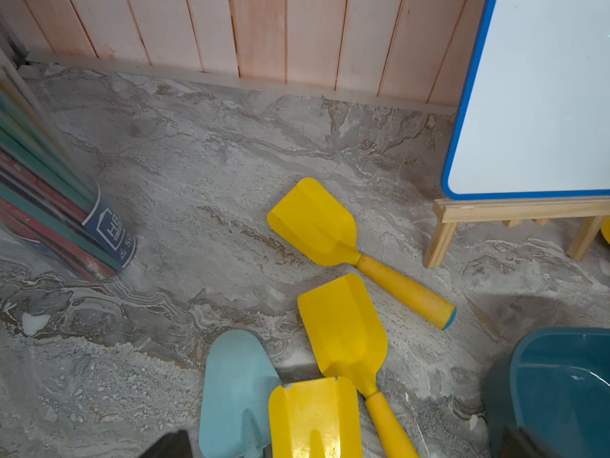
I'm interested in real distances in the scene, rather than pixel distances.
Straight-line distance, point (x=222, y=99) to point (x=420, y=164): 262 millimeters.
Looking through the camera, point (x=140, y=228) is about 349 millimeters away.
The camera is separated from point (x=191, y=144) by 406 millimeters.
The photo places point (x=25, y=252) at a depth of 333 millimeters.
